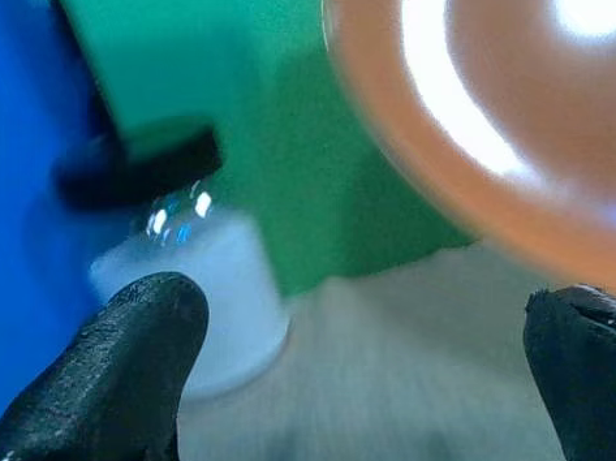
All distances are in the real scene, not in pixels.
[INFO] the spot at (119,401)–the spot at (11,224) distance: 8.9 in.
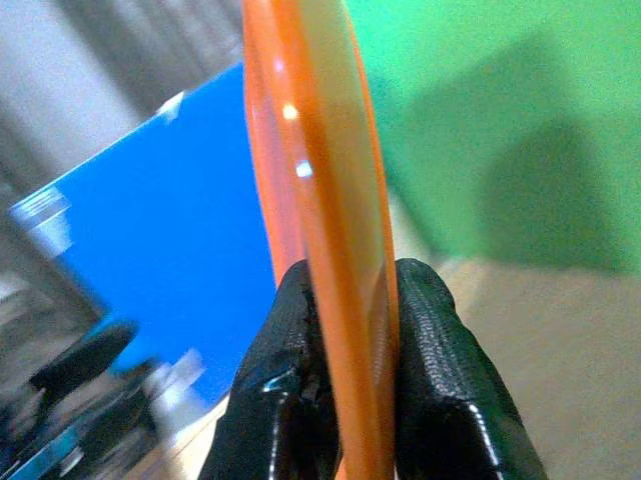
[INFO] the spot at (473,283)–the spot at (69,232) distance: 15.2 in.
